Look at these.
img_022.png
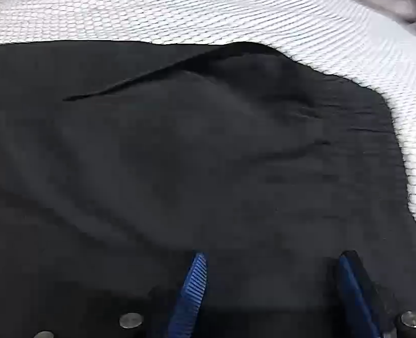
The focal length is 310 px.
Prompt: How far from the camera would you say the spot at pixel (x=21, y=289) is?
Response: The spot at pixel (x=21, y=289) sits 4.1 inches from the camera.

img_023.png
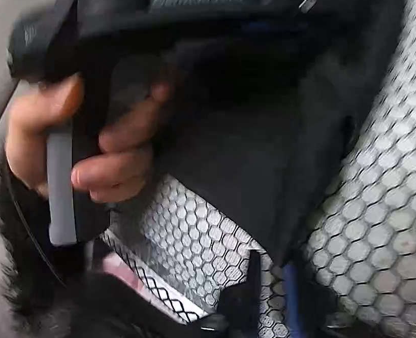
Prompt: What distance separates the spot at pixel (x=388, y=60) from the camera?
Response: The z-distance from the camera to the spot at pixel (x=388, y=60) is 5.3 inches.

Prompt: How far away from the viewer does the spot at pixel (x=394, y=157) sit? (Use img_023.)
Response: The picture puts the spot at pixel (x=394, y=157) at a depth of 4.3 inches.

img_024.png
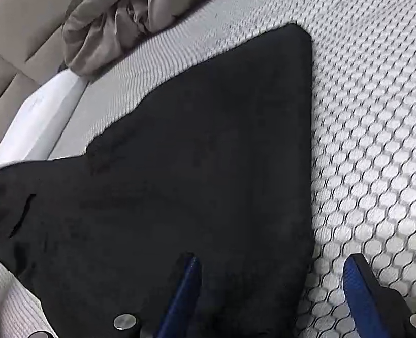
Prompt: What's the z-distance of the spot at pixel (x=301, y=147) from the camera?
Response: From where the picture was taken, the spot at pixel (x=301, y=147) is about 7.0 inches away.

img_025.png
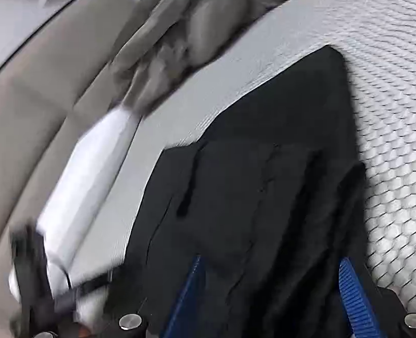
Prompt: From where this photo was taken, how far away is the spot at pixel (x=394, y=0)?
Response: The spot at pixel (x=394, y=0) appears at a camera distance of 11.0 inches.

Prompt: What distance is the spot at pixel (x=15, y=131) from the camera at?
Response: The picture puts the spot at pixel (x=15, y=131) at a depth of 48.4 inches.

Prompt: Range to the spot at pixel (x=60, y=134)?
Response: The spot at pixel (x=60, y=134) has a depth from the camera of 52.6 inches.

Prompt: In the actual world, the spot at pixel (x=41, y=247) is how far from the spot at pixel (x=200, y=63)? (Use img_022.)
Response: The distance of the spot at pixel (x=41, y=247) from the spot at pixel (x=200, y=63) is about 5.8 inches.

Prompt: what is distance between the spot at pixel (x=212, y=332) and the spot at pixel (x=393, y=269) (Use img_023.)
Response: Between the spot at pixel (x=212, y=332) and the spot at pixel (x=393, y=269), the distance is 2.5 inches.

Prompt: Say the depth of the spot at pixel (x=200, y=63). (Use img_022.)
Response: The estimated depth of the spot at pixel (x=200, y=63) from the camera is 7.9 inches.

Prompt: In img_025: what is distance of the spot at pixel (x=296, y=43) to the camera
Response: The spot at pixel (x=296, y=43) has a depth from the camera of 16.9 inches.

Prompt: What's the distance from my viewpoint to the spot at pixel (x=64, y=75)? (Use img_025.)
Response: The distance between the camera and the spot at pixel (x=64, y=75) comes out to 55.5 inches.

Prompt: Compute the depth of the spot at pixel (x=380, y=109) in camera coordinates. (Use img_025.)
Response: The distance between the camera and the spot at pixel (x=380, y=109) comes out to 8.3 inches.

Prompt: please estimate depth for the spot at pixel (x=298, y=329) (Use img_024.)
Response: From the lens, the spot at pixel (x=298, y=329) is about 4.8 inches away.

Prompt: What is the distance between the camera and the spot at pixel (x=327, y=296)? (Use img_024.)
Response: The spot at pixel (x=327, y=296) appears at a camera distance of 4.8 inches.

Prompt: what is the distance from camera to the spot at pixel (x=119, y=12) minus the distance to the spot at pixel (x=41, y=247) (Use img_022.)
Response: The distance from the camera to the spot at pixel (x=119, y=12) minus the distance to the spot at pixel (x=41, y=247) comes out to 5.7 inches.

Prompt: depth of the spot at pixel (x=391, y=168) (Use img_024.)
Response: Judging by eye, the spot at pixel (x=391, y=168) is 5.4 inches from the camera.

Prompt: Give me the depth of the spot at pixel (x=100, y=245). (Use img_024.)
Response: The spot at pixel (x=100, y=245) has a depth from the camera of 9.2 inches.

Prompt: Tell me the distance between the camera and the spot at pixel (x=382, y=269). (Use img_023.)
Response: The spot at pixel (x=382, y=269) appears at a camera distance of 3.7 inches.

